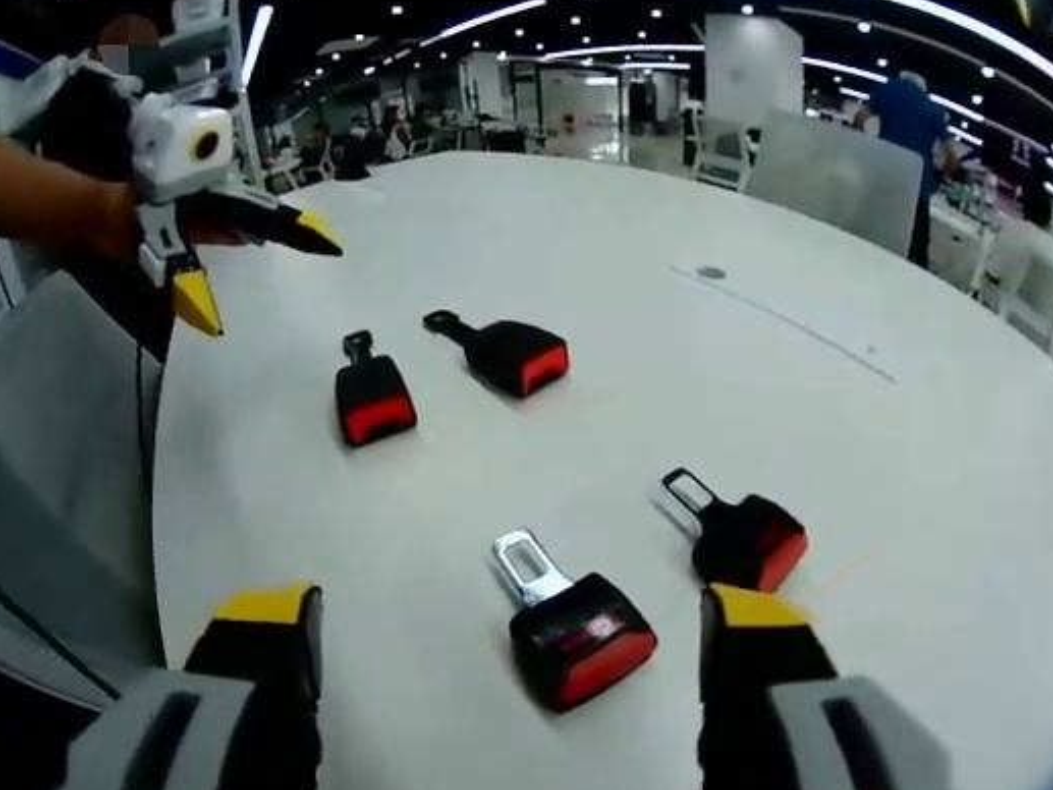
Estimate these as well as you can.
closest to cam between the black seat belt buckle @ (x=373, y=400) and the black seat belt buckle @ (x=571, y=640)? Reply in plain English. The black seat belt buckle @ (x=571, y=640) is nearer the lens.
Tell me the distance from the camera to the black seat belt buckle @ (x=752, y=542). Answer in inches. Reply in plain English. About 6.3in.
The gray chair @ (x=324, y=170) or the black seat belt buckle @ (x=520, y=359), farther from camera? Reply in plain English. Looks like the gray chair.
